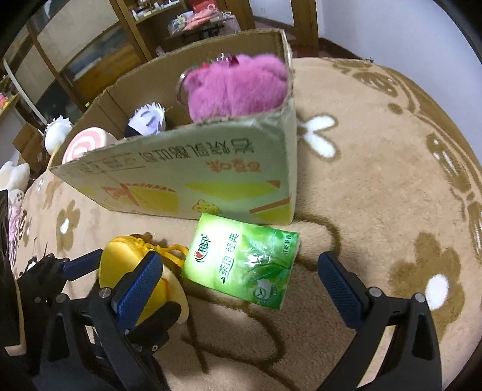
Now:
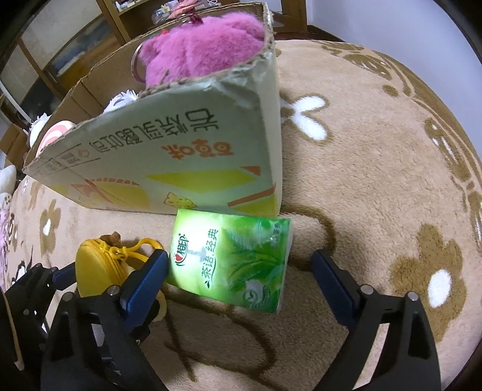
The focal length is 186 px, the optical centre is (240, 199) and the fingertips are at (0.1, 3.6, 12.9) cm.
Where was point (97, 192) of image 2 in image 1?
[127, 196]
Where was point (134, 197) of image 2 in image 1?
[164, 202]
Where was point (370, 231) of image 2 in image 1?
[371, 238]
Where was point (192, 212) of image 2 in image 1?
[214, 218]
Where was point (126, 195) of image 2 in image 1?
[157, 200]
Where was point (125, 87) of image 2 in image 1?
[150, 99]
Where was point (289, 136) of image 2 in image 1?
[302, 153]
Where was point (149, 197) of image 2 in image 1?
[180, 202]
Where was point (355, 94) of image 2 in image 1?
[361, 114]
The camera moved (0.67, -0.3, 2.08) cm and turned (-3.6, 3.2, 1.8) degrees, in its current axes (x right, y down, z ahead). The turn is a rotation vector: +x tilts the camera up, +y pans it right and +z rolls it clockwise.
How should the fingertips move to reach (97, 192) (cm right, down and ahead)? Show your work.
In image 1: (127, 196)
Lens distortion: too large to triangulate
Depth ~ 11.6 cm
Right of the camera ~ -11.5 cm
Down from the camera ~ -0.5 cm
From the fingertips = (right, down, depth) - fingertips = (-11.5, -0.5, 11.6) - (0.1, 3.6, 12.9) = (-11.6, -4.1, -1.3) cm
Between the fingers? no
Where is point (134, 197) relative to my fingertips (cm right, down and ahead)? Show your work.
In image 1: (164, 202)
Lens distortion: too large to triangulate
Depth ~ 11.6 cm
Right of the camera ~ -7.5 cm
Down from the camera ~ -0.1 cm
From the fingertips = (right, down, depth) - fingertips = (-7.5, -0.1, 11.6) - (0.1, 3.6, 12.9) = (-7.6, -3.7, -1.3) cm
Between the fingers? no
